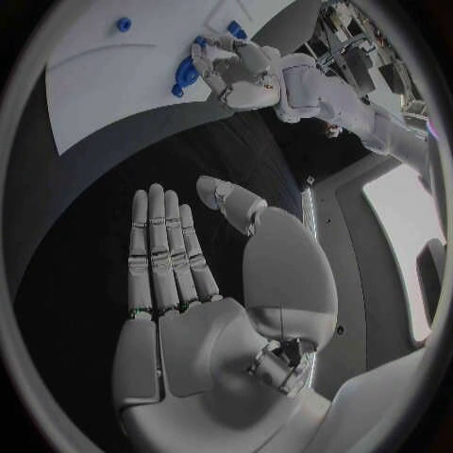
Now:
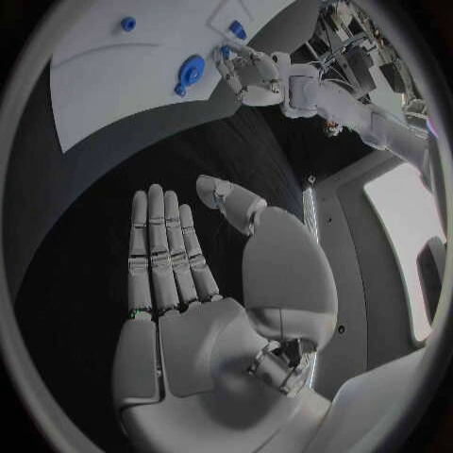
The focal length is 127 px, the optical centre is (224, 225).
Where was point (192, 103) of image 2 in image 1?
[190, 104]
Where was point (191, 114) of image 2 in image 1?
[190, 115]
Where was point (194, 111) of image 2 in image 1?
[193, 112]
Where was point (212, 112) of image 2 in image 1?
[211, 113]
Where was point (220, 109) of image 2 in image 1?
[219, 110]
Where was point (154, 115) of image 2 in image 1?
[153, 116]
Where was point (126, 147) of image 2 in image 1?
[126, 147]
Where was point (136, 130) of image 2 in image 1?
[135, 131]
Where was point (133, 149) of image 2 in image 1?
[132, 149]
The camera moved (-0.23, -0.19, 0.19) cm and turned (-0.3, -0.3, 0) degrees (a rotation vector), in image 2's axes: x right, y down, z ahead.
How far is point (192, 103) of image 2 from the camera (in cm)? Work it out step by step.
Same point in image 1: (190, 104)
Lens distortion: too large to triangulate
Estimated depth: about 30.4 cm
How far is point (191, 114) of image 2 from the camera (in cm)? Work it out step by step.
Same point in image 1: (190, 115)
Lens distortion: too large to triangulate
Estimated depth: about 35.5 cm
